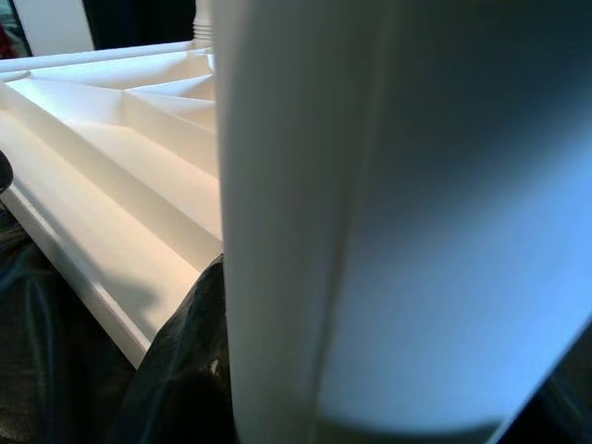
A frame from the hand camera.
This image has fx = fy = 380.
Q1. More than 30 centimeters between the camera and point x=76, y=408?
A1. No.

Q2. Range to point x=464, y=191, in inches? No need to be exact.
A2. 2 inches.

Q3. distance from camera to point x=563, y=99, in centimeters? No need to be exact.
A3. 4 centimeters.

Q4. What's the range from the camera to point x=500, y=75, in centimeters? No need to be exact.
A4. 4 centimeters.

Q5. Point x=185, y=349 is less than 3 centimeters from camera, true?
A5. No.

